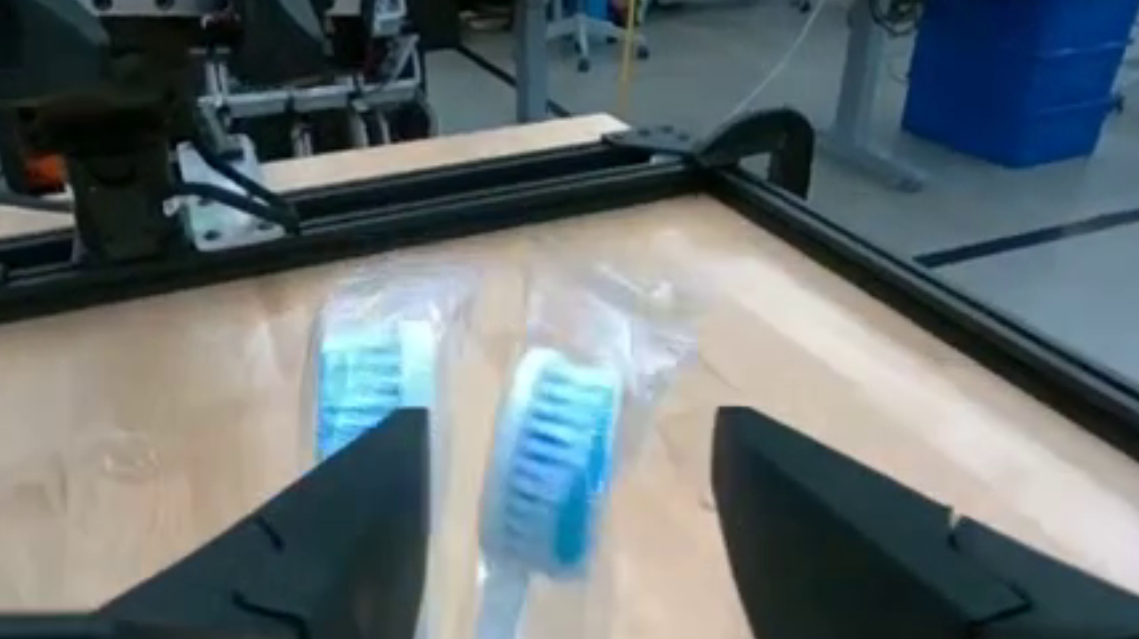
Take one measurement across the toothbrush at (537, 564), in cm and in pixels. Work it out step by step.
Real span: about 1.5 cm
Edge pixels: (485, 554), (582, 574)
Span in the image = sqrt((582 - 485)^2 + (574 - 554)^2) = 99 px
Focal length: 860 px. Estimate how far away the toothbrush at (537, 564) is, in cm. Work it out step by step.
Distance = focal length * real span / span in the image = 860 * 1.5 / 99 = 13.0 cm
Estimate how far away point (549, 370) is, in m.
0.128
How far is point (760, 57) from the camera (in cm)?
378.7
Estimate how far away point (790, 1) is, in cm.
475.8
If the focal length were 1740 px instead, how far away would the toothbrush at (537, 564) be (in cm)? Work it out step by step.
Distance = focal length * real span / span in the image = 1740 * 1.5 / 99 = 26.4 cm
